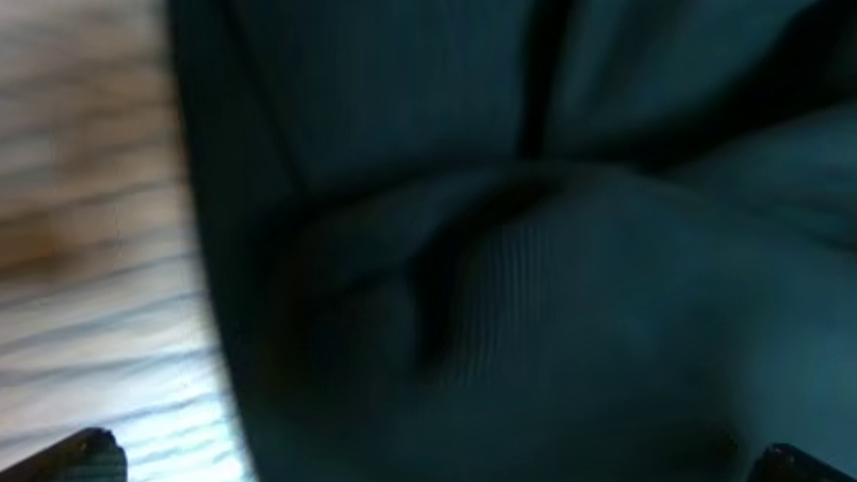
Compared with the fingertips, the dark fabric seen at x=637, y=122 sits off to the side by 0.04 metres to the right.
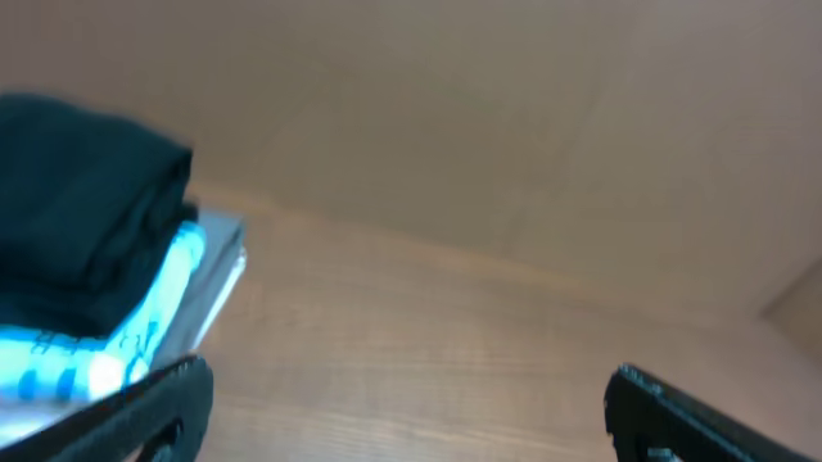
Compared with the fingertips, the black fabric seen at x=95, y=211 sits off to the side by 0.24 metres to the left.
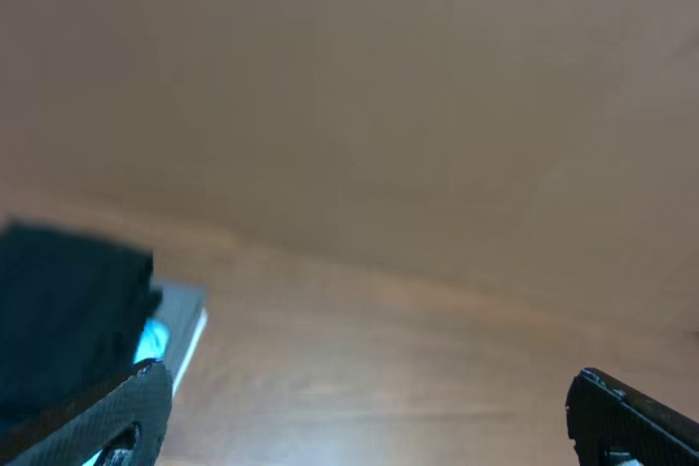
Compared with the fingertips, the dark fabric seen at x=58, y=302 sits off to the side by 0.31 metres to the left.
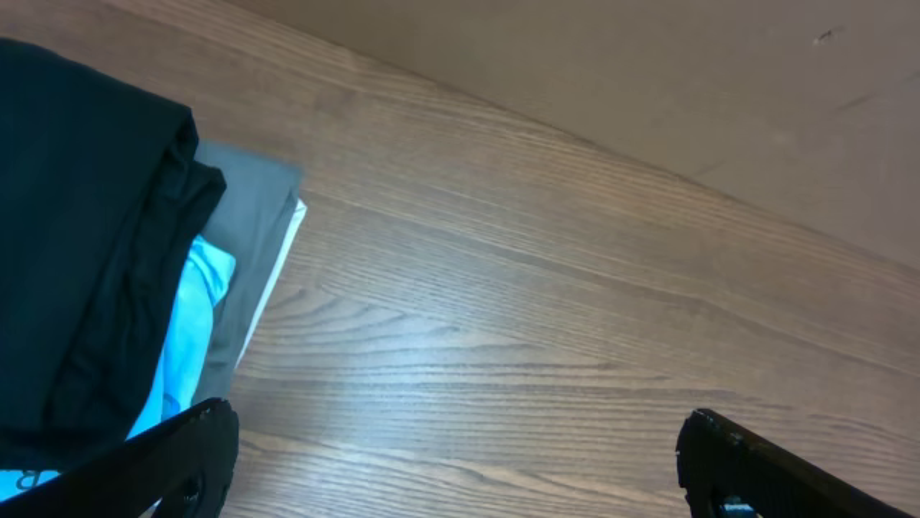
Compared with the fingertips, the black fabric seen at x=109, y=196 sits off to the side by 0.18 metres to the left.
